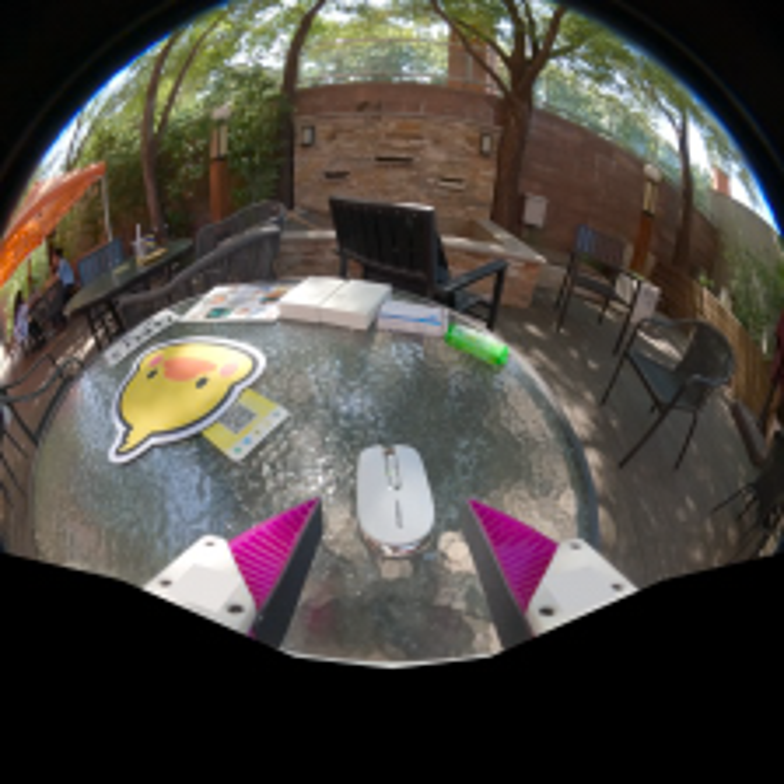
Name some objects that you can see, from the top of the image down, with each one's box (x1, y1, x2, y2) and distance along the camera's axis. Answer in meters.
- black outdoor chair: [329, 196, 508, 329], 0.894 m
- black outdoor chair: [196, 200, 287, 259], 1.640 m
- black outdoor chair: [116, 224, 280, 329], 0.774 m
- black outdoor chair: [553, 224, 640, 354], 3.165 m
- white box: [280, 276, 346, 322], 0.445 m
- white box: [318, 280, 392, 329], 0.444 m
- white box: [378, 301, 448, 336], 0.445 m
- green bottle: [444, 326, 508, 364], 0.413 m
- yellow duck mouse pad: [108, 336, 266, 462], 0.318 m
- yellow card: [203, 388, 287, 462], 0.286 m
- white computer mouse: [357, 444, 434, 556], 0.231 m

